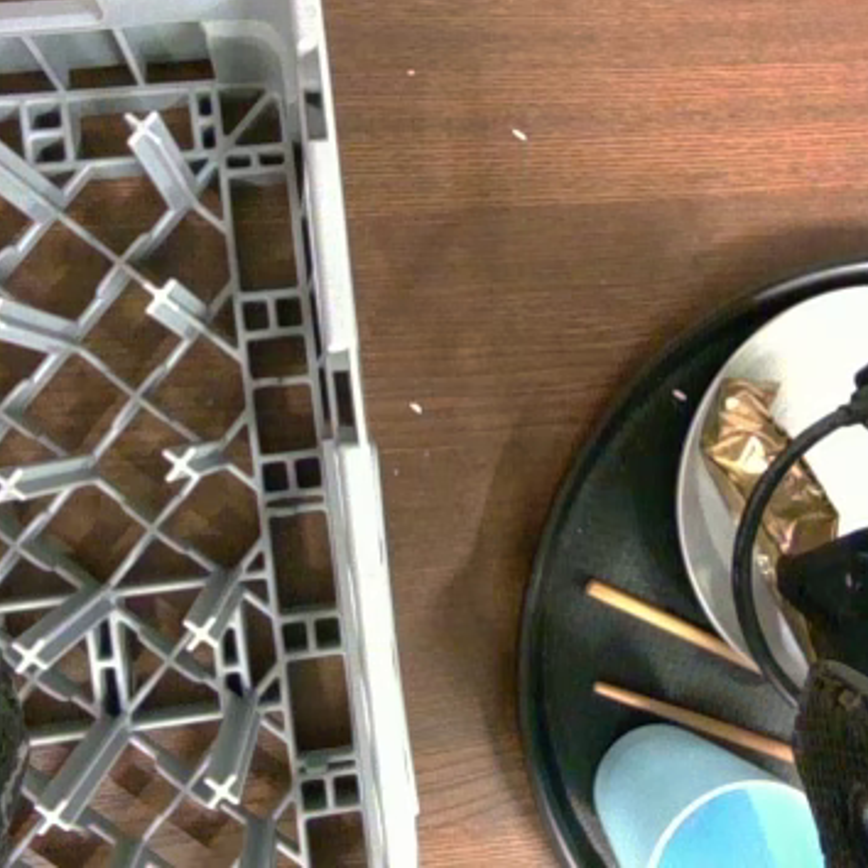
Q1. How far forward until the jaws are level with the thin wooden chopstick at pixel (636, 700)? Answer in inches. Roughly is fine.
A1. 8 inches

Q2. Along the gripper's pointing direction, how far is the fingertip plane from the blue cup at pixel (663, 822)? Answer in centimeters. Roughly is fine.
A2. 12 centimeters

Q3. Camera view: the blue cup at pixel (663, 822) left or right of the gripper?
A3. Right

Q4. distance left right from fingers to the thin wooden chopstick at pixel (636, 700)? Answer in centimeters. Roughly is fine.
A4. Right by 10 centimeters

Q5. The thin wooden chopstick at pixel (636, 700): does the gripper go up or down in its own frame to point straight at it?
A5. Down

